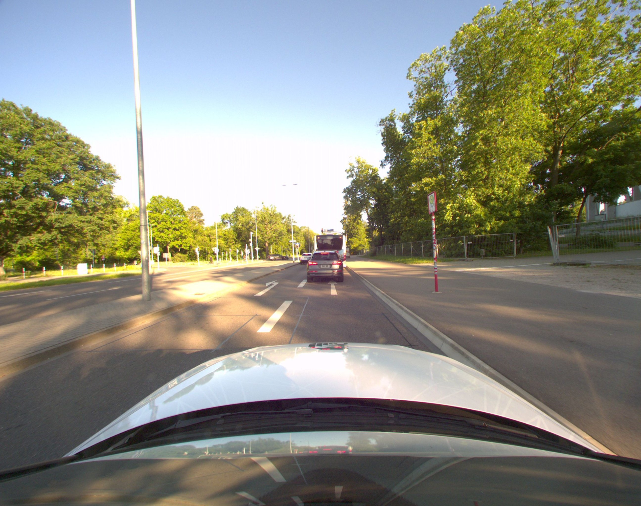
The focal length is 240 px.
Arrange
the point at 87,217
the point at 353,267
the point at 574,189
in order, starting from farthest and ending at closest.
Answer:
the point at 87,217 → the point at 574,189 → the point at 353,267

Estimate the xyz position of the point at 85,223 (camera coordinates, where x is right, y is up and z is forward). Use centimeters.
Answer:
(-2984, 340, 2984)

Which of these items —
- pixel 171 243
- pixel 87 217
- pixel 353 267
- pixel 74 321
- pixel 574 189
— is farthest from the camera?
pixel 171 243

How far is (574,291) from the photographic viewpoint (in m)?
6.15

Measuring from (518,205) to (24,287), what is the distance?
36239 millimetres

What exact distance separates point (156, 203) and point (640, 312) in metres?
89.8

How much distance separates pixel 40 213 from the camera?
28471 mm

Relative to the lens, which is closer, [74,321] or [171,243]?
[74,321]

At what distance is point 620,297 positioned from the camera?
17.4 feet

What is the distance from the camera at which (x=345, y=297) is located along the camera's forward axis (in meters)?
8.05

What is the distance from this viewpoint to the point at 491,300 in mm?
5861

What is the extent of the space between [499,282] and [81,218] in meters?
42.3

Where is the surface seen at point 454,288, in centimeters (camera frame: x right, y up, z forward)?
(413, -116, 762)

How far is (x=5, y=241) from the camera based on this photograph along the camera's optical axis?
2742 centimetres

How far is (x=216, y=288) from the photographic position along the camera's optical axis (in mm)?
9641

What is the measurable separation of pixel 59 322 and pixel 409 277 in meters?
11.4

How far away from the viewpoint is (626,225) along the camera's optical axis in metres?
37.6

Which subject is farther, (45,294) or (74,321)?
(45,294)

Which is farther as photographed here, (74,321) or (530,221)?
(530,221)

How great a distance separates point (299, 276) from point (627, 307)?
43.6ft

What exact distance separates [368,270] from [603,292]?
11.1m

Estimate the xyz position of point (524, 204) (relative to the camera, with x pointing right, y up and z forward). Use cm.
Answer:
(1738, 408, 2091)

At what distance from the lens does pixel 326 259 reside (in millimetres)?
11840
